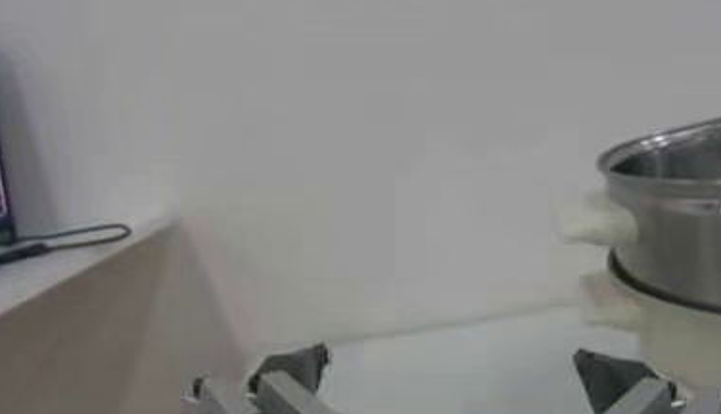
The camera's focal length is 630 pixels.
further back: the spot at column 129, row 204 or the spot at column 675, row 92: the spot at column 129, row 204
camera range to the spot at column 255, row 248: 80.5 centimetres
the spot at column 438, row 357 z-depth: 70.3 centimetres
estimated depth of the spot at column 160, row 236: 82.2 centimetres
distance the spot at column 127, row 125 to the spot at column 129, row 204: 9.8 centimetres
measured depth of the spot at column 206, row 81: 77.9 centimetres
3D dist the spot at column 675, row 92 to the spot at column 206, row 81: 55.4 centimetres
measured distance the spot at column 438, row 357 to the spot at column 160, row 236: 38.1 centimetres
